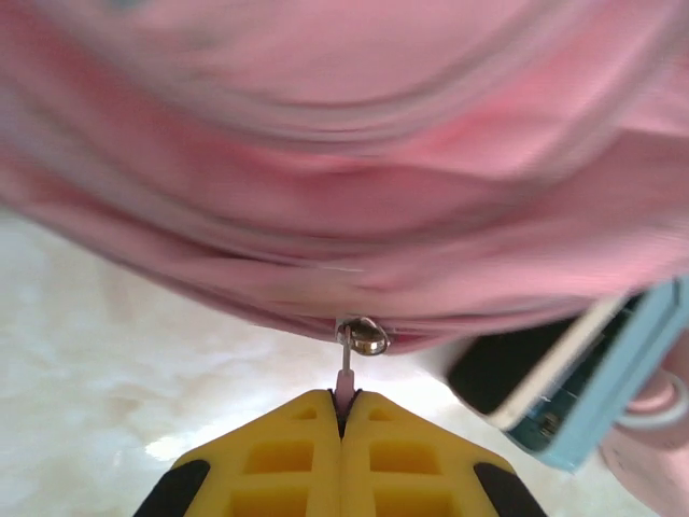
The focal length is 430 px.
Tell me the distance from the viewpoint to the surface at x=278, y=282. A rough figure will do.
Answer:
5 in.
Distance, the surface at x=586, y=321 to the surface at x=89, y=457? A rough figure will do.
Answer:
8 in.
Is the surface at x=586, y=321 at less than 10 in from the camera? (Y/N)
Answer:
Y.
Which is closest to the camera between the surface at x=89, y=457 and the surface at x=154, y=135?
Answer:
The surface at x=154, y=135.
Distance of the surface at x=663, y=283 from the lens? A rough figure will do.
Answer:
7 in.
